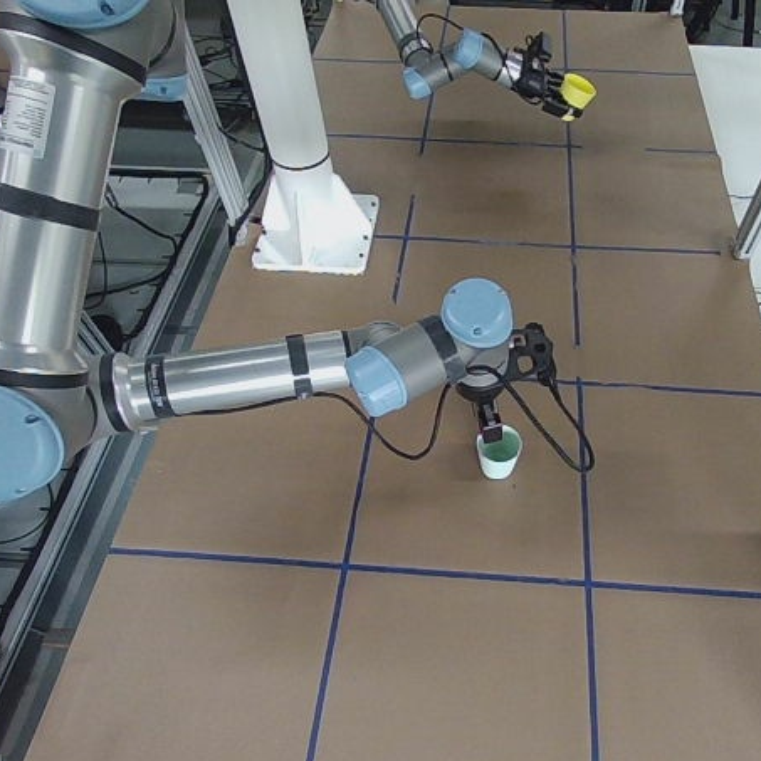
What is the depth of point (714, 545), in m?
1.044
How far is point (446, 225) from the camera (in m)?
1.505
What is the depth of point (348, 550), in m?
1.040
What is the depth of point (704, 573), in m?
1.020
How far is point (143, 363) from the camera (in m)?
0.729
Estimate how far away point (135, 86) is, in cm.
56.6
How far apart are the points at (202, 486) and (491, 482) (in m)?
0.516
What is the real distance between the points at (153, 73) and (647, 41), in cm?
187.7
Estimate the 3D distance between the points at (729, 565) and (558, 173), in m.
1.067
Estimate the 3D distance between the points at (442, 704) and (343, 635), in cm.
18.2
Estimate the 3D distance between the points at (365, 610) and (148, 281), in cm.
195.0
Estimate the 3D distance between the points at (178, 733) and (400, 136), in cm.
147.6
